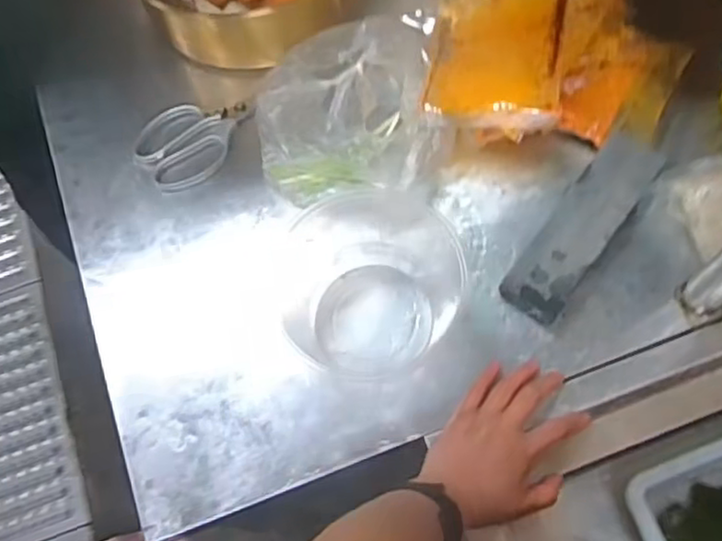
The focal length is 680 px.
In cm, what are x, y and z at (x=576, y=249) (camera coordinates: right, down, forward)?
(21.2, -2.0, 66.8)

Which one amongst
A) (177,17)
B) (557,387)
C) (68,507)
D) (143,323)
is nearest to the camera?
(557,387)

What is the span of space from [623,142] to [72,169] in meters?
0.606

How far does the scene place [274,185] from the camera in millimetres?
734

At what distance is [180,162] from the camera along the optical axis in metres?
0.762

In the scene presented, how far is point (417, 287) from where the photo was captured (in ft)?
2.258

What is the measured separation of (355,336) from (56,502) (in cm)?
114.7

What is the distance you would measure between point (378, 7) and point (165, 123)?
293mm

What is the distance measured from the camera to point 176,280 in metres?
0.727

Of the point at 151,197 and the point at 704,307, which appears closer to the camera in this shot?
the point at 704,307

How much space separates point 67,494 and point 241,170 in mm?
1098

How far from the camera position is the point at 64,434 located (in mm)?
1578

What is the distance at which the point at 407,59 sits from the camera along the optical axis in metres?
0.723

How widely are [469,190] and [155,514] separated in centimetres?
45.0

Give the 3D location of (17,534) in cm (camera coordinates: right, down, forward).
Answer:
(-75.7, 58.2, 149.1)

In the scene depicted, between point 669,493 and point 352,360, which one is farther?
point 669,493

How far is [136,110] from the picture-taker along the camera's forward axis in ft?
2.616

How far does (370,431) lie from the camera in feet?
2.084

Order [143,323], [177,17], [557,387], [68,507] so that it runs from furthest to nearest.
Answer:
[68,507] > [177,17] > [143,323] > [557,387]

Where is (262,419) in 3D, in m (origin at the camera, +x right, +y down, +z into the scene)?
(-0.095, 0.144, 0.654)

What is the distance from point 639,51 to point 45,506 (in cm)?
146.6

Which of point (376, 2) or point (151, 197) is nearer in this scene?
point (151, 197)

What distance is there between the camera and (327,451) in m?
0.638
